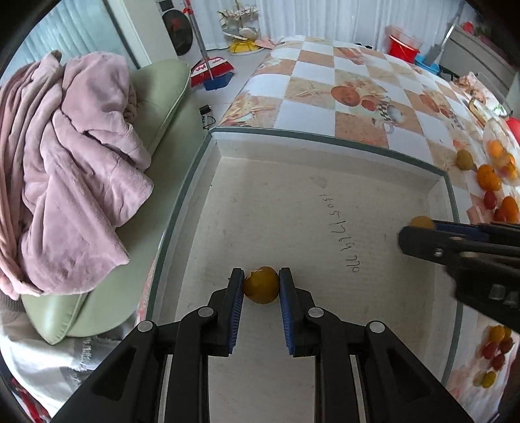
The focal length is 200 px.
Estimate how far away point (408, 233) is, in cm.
10.5
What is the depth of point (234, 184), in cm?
16.0
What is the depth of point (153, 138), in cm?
47.2
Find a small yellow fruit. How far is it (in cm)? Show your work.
Location: (260, 285)
Edges: (261, 266), (261, 304)
Size in pixels = 304 - 266 = 38 px
Physical size ≈ 2.3 cm
Distance from the camera = focal length * physical size / size in pixels = 200 * 2.3 / 38 = 12.1 cm
